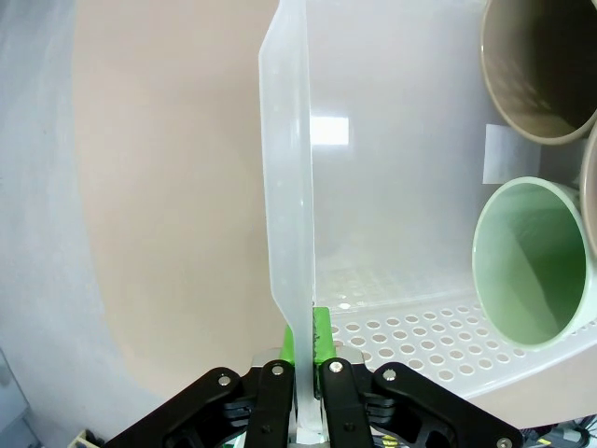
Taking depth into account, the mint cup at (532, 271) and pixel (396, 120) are 133 millimetres apart.
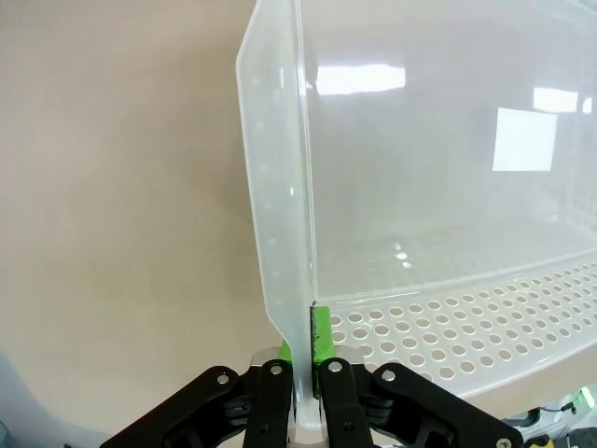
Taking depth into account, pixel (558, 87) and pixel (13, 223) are 411 millimetres apart.
